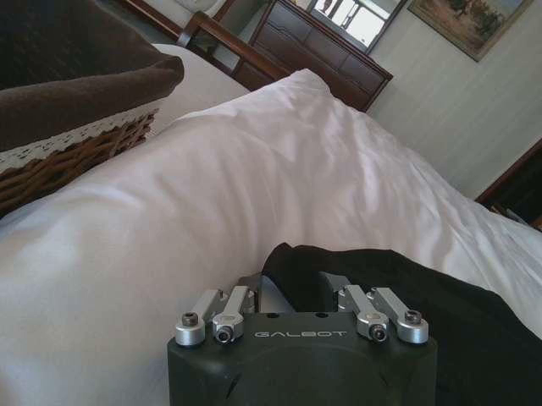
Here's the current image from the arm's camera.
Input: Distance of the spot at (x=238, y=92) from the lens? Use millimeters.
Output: 1302 mm
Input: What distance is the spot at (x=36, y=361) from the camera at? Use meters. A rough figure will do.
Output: 0.10 m
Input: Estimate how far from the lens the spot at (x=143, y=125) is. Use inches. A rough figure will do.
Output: 13 in
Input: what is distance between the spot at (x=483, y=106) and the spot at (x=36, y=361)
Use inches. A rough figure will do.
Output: 149 in
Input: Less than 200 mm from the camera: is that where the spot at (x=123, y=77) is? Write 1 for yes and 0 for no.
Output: 0
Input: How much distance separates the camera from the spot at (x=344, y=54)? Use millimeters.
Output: 2687 mm
